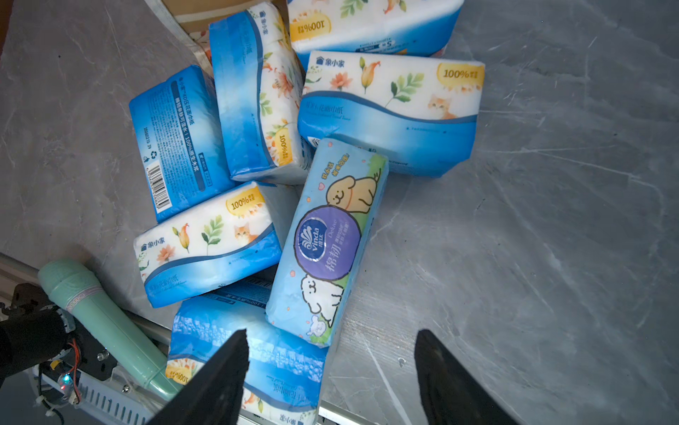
Question: Quick sanity check: the loose tissues at pixel <323, 242> more than 200 mm out from the camera? Write 1 for yes and 0 for no.
Answer: 0

Question: distance the loose tissues at pixel <323, 242> and the spot at pixel <373, 182>
(in millimetres)
Answer: ~52 mm.

Question: Distance of the spot at pixel <108, 325> from the lens, in millimetres?
Answer: ~293 mm.

Question: What's the camera's distance to the spot at pixel <458, 398>, in millimetres?
Answer: ~65 mm.

Question: Along the viewing direction, how far away is the spot at pixel <442, 66>, in millimetres?
Answer: ~169 mm.

Question: Compute the depth of the spot at pixel <492, 141> in camera coordinates. (in millimetres)
Answer: ~243 mm.

